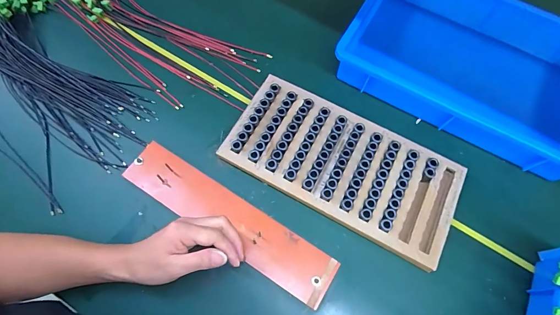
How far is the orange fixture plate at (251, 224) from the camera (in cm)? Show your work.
Endpoints: (139, 155), (328, 288)
True span ≈ 34.0 cm
Span in pixels = sqrt((328 - 139)^2 + (288 - 155)^2) = 231 px
Focal length ≈ 310 px
Distance from the camera = focal length * true span / span in pixels = 310 * 34.0 / 231 = 45.6 cm
